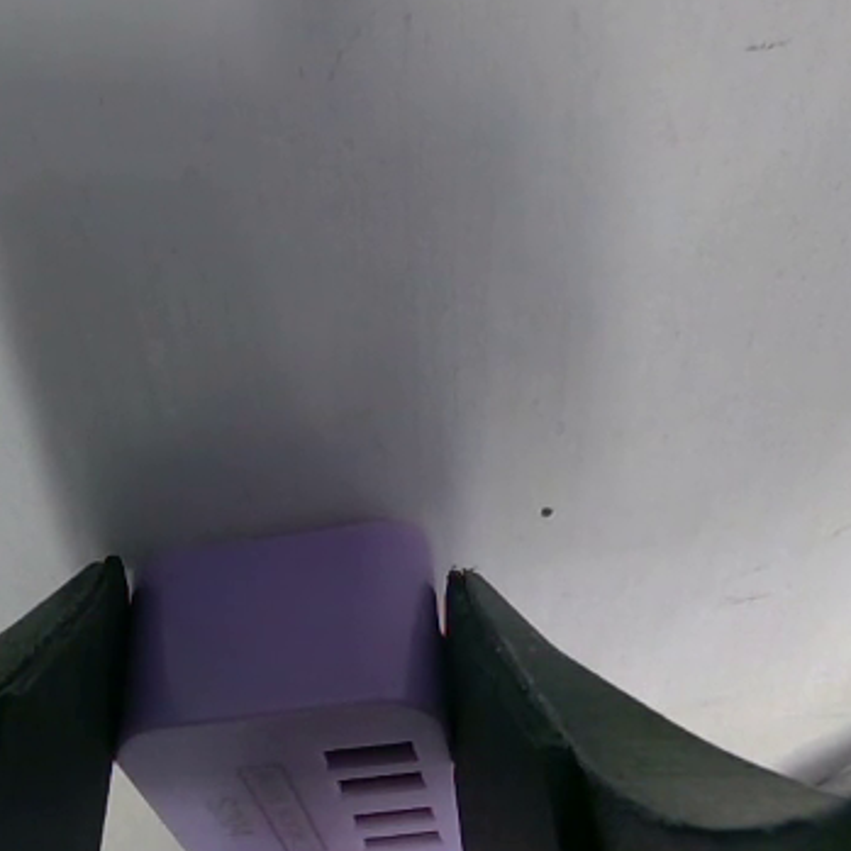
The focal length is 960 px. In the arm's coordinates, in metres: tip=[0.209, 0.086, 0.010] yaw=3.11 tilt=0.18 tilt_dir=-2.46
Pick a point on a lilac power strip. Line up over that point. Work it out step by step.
Lilac power strip: pixel (281, 747)
Going straight down, the gripper lands at: (292, 587)
Offset right in the image ≈ -0.005 m
Offset up in the image ≈ -0.003 m
Image right, in the arm's axes = (cos(yaw), sin(yaw)) = (cos(3.11), sin(3.11)) = (-1.000, 0.032)
Image up, in the arm's axes = (-sin(yaw), cos(yaw)) = (-0.032, -1.000)
Move = offset right × image right + offset up × image up = -0.005 × (-1.000, 0.032) + (-0.003) × (-0.032, -1.000) = (0.005, 0.003) m
New position = tip + move = (0.209, 0.086) + (0.005, 0.003) = (0.214, 0.089) m
Distance to move = √(0.005² + 0.003²) = 0.006 m
Lined up to begin with (within 0.02 m)? 0.006 < 0.02, so yes
